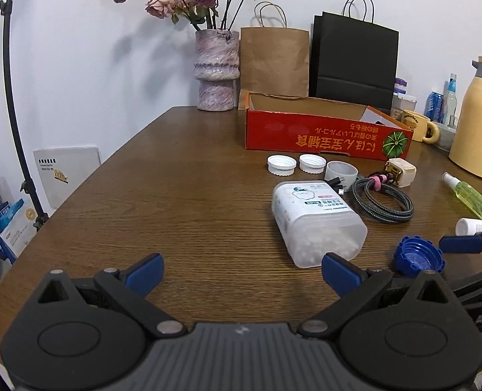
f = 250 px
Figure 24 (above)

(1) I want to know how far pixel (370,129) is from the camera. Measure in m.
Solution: Looks like 0.391m.
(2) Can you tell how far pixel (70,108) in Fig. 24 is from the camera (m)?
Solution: Close to 0.784m.
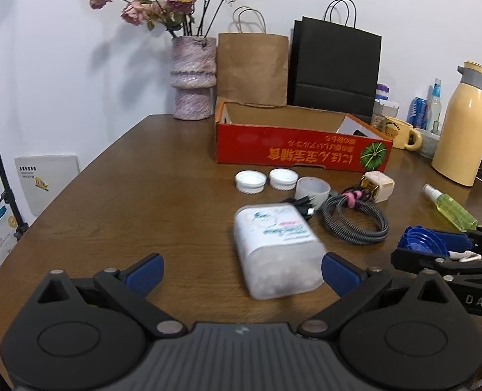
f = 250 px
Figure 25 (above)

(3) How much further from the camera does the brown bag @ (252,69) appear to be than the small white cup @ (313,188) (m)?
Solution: About 0.316m further away.
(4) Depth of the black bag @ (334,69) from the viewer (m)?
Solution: The depth is 0.599m.
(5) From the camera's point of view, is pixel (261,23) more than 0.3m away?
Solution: yes
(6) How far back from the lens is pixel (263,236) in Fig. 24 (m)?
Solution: Roughly 0.236m.
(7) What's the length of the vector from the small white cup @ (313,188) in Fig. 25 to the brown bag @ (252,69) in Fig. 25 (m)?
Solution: Around 0.478m.
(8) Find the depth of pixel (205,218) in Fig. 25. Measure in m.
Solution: I'd estimate 0.285m.
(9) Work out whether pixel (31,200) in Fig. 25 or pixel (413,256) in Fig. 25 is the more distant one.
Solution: Pixel (31,200) in Fig. 25 lies farther out.
